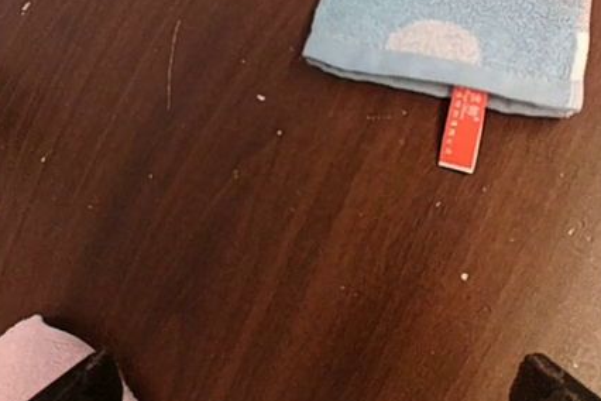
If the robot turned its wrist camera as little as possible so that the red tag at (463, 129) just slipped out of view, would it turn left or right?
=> left
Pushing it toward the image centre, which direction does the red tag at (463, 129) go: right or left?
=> left
